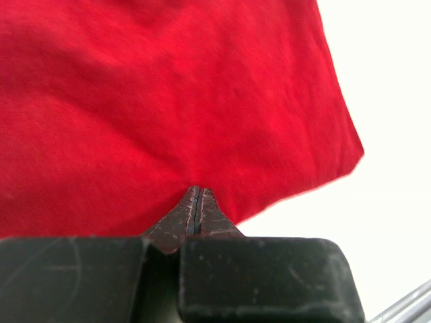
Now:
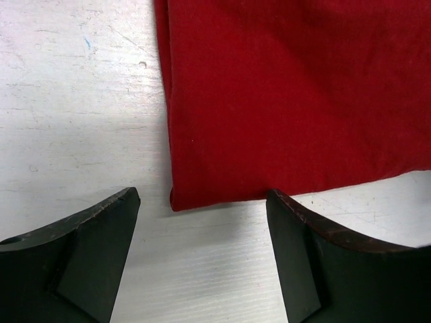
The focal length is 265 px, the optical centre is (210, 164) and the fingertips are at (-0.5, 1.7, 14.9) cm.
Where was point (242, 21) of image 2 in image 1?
[9, 89]
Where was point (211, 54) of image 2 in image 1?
out of view
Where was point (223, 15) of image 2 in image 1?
out of view
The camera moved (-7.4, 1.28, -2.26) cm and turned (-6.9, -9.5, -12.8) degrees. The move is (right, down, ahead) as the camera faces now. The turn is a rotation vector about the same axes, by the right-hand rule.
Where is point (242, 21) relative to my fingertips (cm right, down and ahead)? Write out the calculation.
Same point in image 1: (9, 89)
Lens distortion: small
With the camera's turn undone = (9, 89) rotated by (6.9, 9.5, 12.8) degrees = (86, 26)
Parallax in x = 86 - 242 = -156 px
Pixels from centre = 86 - 210 = -124 px
Depth = (focal length * move right - pixels from centre * move ahead) / parallax = (265 * (-7.4) - (-124) * (-2.26)) / (-156) = (-1961 - 280.24) / (-156) = -2241.24 / (-156) = 14.4 cm
Right of the camera = (x - centre x) * depth / focal length = (242 - 210) * 14.4 / 265 = 1.7 cm
Down from the camera = (y - centre y) * depth / focal length = (21 - 164) * 14.4 / 265 = -7.8 cm
Offset = (right, down, depth) - fingertips = (1.7, -7.8, 14.4) - (-0.5, 1.7, 14.9) = (2.2, -9.5, -0.5) cm
If I closed now, would that point be between the fingertips? no
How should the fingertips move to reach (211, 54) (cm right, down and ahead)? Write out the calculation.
Same point in image 1: out of view, so can't triangulate
Depth ≈ 14.8 cm
Right of the camera = (x - centre x) * depth / focal length = (211 - 210) * 14.8 / 265 = 0.1 cm
Down from the camera = (y - centre y) * depth / focal length = (54 - 164) * 14.8 / 265 = -6.1 cm
Offset = (right, down, depth) - fingertips = (0.1, -6.1, 14.8) - (-0.5, 1.7, 14.9) = (0.6, -7.8, -0.1) cm
If I closed now, would that point be between the fingertips? no
